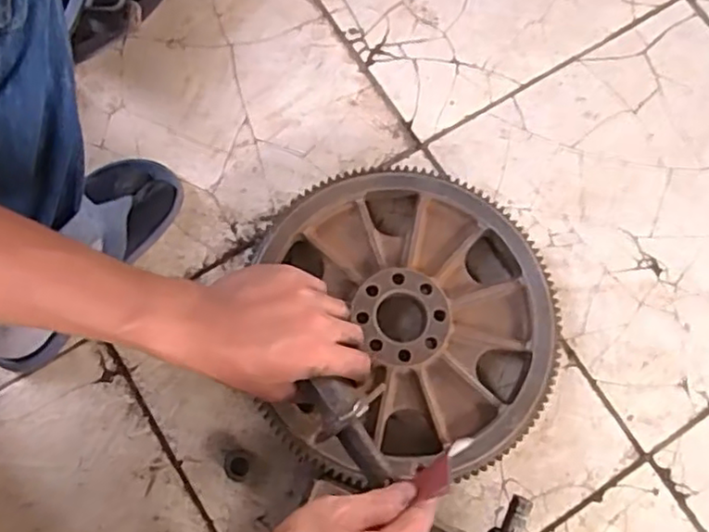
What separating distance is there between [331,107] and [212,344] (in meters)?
0.437

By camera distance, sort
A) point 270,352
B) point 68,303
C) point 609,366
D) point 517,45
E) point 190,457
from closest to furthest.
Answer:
1. point 68,303
2. point 270,352
3. point 190,457
4. point 609,366
5. point 517,45

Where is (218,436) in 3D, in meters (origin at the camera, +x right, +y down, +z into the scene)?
(-0.136, 0.170, 0.655)

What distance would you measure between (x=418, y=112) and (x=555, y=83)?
0.172 metres

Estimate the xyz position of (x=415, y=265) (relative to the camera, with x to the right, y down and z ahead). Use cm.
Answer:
(6.2, -0.1, 68.2)

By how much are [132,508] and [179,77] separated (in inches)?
18.68

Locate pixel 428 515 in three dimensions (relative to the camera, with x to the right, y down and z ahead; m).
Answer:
(0.043, 0.144, 0.387)

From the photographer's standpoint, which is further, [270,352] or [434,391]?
[434,391]

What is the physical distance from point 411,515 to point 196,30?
24.21 inches

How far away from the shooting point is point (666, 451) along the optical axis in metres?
0.699

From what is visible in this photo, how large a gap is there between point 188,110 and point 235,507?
0.432 m

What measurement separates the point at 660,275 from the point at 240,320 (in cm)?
53.3

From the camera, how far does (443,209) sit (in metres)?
0.702

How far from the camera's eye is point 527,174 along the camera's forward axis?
0.773 metres

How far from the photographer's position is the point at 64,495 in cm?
63.0

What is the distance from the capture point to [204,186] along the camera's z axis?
2.375 feet

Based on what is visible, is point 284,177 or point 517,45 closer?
point 284,177

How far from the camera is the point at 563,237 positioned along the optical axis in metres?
0.755

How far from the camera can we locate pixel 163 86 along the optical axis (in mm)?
756

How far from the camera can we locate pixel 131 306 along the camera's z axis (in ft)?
1.228

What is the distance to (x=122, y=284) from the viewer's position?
374 millimetres

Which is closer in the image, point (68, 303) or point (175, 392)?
point (68, 303)

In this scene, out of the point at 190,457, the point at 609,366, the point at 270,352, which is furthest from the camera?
the point at 609,366
